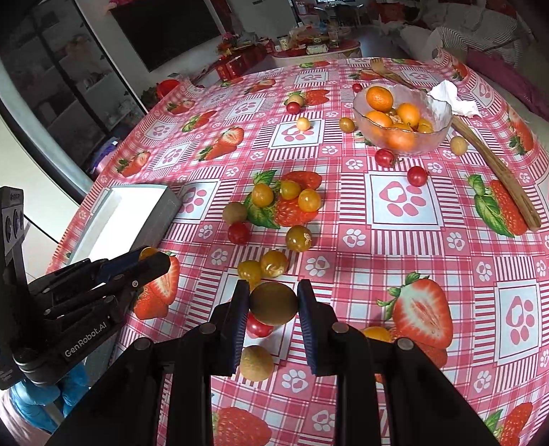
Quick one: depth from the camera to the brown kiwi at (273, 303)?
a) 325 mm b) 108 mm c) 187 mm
b) 108 mm
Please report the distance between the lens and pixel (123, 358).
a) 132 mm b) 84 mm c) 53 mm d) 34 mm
c) 53 mm
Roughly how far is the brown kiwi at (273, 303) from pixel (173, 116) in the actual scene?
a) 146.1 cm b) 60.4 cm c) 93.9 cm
b) 60.4 cm
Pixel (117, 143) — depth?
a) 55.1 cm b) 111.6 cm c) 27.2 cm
b) 111.6 cm
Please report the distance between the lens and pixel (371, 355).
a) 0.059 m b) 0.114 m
a) 0.059 m
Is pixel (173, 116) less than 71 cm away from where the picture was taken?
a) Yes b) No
a) Yes
